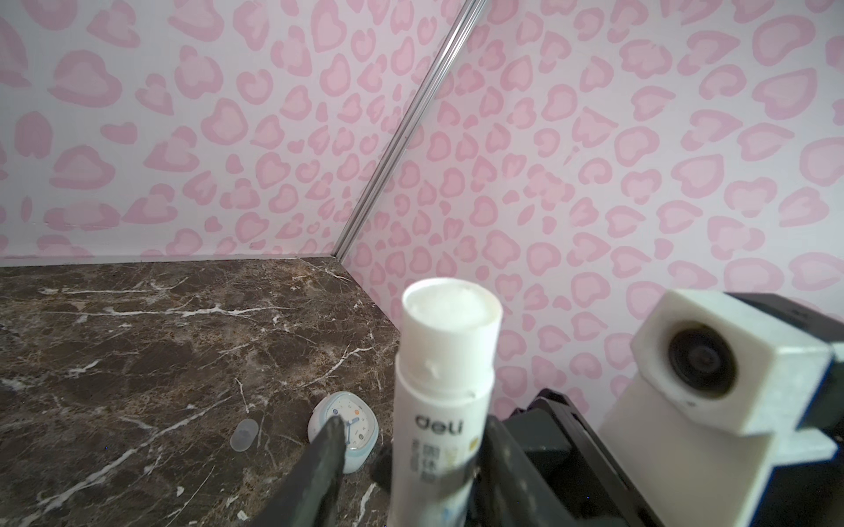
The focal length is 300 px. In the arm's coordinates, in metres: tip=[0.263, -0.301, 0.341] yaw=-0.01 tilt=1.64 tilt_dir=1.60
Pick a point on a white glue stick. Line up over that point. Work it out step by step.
White glue stick: at (441, 374)
Going straight down, the gripper lands at: (371, 478)
Gap right in the image ≈ -0.013 m (measured in the arm's xy plane; from this camera angle, the point appears right of the landing spot)
Gap up in the image ≈ -0.016 m (measured in the arm's xy plane; from this camera angle, the point appears above the landing spot)
Image right, in the arm's axes = (cos(yaw), sin(yaw)) = (cos(-0.01), sin(-0.01)) = (1.000, -0.010)
Image up, in the arm's axes = (-sin(yaw), cos(yaw)) = (0.010, 1.000)
Move = gap right × image right + gap up × image up = -0.013 × (1.000, -0.010) + (-0.016) × (0.010, 1.000) = (-0.013, -0.016) m
New position = tip + move = (0.263, -0.301) + (-0.013, -0.016) = (0.250, -0.317) m
Distance to move = √((-0.013)² + (-0.016)²) = 0.021 m
Already lined up (within 0.02 m)? 0.021 ≥ 0.02, so no
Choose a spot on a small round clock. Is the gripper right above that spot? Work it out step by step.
Small round clock: at (344, 405)
Going straight down, the gripper lands at: (371, 478)
Gap right in the image ≈ 0.069 m (measured in the arm's xy plane; from this camera angle, the point appears left of the landing spot)
Gap up in the image ≈ 0.285 m
Image right, in the arm's axes = (cos(yaw), sin(yaw)) = (cos(-0.01), sin(-0.01)) = (1.000, -0.010)
Image up, in the arm's axes = (-sin(yaw), cos(yaw)) = (0.010, 1.000)
Move = gap right × image right + gap up × image up = 0.069 × (1.000, -0.010) + 0.285 × (0.010, 1.000) = (0.072, 0.284) m
New position = tip + move = (0.263, -0.301) + (0.072, 0.284) = (0.335, -0.017) m
Distance to move = √(0.072² + 0.284²) = 0.293 m
Lined up (within 0.02 m)? 0.293 ≥ 0.02, so no
